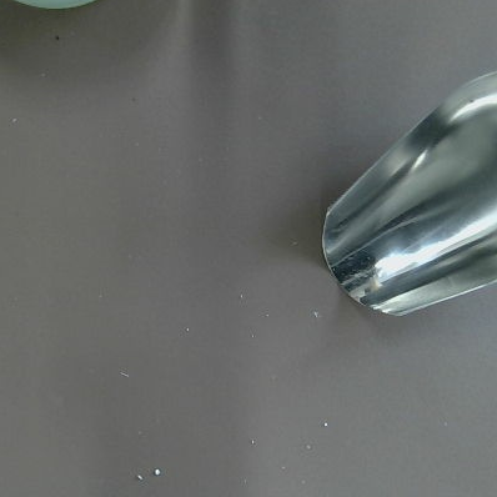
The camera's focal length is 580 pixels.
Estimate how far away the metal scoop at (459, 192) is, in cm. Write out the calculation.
Real size ≈ 9.3 cm
Endpoints: (430, 113), (493, 283)
Apparent size = √((493 - 430)² + (283 - 113)²) = 181 px
Distance from the camera = focal length · real size / apparent size = 580 · 9.3 / 181 = 29.8 cm
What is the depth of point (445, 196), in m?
0.293
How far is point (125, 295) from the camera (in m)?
0.350
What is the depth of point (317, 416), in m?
0.330
